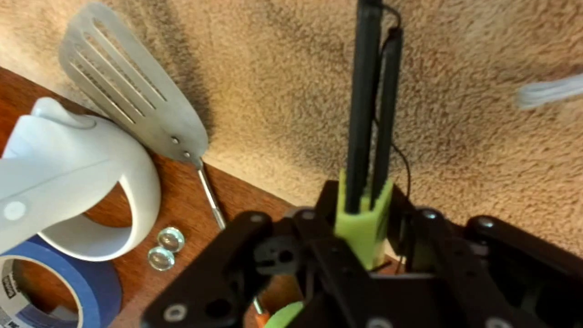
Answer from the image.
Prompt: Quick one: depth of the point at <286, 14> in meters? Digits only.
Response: 0.161

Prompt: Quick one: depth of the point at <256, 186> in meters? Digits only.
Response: 0.206

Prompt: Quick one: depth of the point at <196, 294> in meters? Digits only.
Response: 0.086

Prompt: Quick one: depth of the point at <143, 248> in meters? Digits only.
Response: 0.245

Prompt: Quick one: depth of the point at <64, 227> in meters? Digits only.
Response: 0.229

